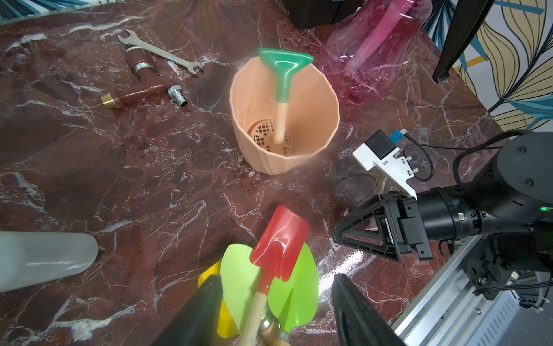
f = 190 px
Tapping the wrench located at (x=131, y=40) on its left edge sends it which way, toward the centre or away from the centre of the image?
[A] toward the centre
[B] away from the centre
A

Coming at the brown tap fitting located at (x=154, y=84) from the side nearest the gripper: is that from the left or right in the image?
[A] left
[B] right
B

